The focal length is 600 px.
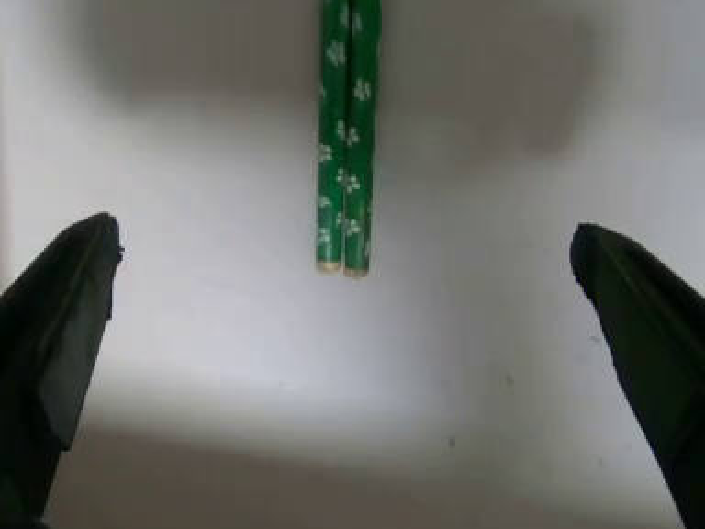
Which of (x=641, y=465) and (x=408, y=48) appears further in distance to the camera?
(x=641, y=465)

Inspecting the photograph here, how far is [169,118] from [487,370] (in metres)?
0.118

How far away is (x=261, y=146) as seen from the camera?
0.515ft

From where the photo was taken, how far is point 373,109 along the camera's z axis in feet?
0.483

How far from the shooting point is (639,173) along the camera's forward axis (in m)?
0.153

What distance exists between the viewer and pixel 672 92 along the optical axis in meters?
0.142

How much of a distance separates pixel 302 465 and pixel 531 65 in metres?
0.147

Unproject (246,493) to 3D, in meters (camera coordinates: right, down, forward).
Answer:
(-0.038, 0.083, 0.218)

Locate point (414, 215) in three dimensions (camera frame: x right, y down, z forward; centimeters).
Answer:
(1.7, -1.3, 16.5)

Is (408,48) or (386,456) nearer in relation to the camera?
(408,48)

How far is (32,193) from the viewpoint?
0.168 m

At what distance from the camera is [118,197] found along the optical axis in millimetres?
167

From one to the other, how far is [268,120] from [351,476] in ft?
0.416

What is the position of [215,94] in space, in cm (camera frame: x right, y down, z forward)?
(-3.5, -4.4, 15.1)

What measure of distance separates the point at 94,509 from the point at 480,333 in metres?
0.162

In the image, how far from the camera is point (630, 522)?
209mm

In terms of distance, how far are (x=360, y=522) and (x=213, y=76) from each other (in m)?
0.162

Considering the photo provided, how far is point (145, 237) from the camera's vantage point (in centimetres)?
17.2

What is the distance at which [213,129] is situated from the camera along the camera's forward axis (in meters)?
0.155

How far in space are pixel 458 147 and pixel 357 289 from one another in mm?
50
